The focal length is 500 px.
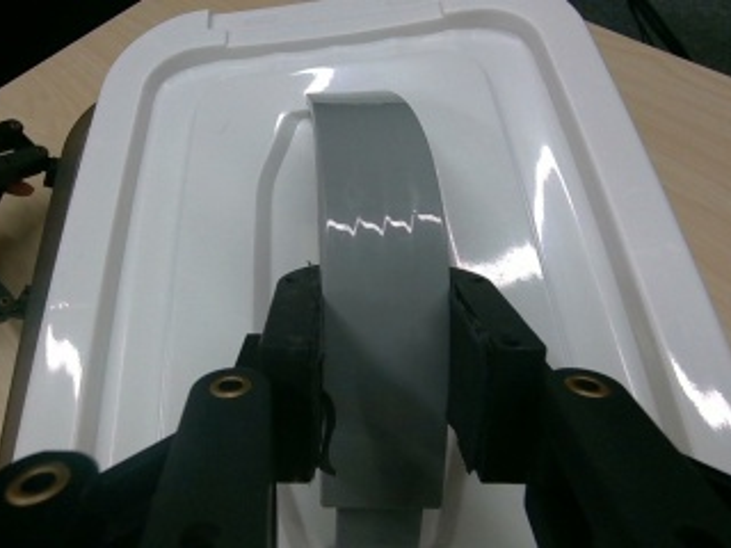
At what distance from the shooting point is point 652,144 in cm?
34.3

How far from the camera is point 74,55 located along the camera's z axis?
1.413ft

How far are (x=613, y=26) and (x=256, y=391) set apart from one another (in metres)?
1.613

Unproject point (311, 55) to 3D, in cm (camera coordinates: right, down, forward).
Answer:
(-2.6, -10.5, 23.8)

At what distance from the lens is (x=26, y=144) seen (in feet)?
1.018

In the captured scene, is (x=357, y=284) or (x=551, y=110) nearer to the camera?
(x=357, y=284)

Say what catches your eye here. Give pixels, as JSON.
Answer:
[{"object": "grey handle", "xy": [380, 245]}]

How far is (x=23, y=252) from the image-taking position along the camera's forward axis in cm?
32.6

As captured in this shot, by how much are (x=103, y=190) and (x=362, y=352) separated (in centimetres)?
15.7

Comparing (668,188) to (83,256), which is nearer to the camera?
(83,256)

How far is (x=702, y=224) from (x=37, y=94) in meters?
0.509

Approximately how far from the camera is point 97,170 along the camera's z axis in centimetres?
20.2

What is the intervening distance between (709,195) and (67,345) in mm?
361

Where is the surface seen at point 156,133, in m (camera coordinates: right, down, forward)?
(-0.097, -0.065, 0.226)

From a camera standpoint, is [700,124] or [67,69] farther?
[67,69]

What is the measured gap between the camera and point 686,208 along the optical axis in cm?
31.6

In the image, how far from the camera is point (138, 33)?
0.443m

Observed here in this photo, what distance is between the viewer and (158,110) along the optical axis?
0.757 ft
